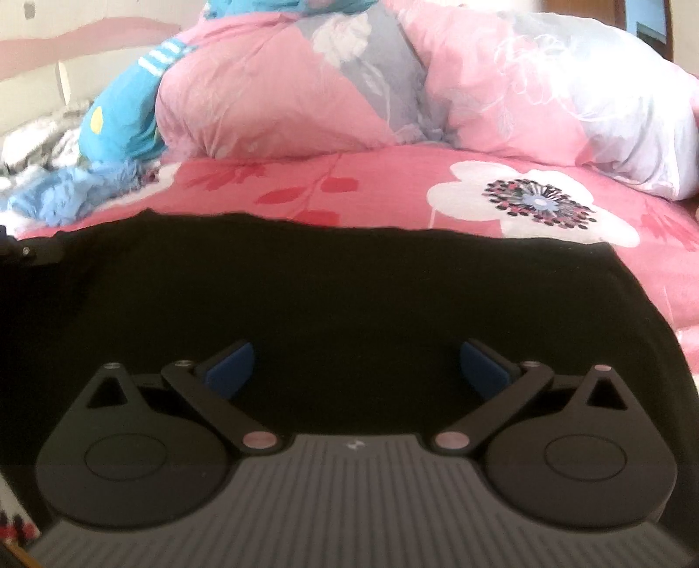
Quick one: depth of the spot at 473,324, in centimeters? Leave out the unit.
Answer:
16
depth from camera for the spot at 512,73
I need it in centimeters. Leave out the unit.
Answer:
33
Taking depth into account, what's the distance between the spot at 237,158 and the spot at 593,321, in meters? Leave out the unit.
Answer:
0.49
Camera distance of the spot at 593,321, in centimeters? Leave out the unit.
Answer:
15
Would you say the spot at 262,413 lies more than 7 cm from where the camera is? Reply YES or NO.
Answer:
YES.
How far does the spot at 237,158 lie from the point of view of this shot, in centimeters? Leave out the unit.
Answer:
46
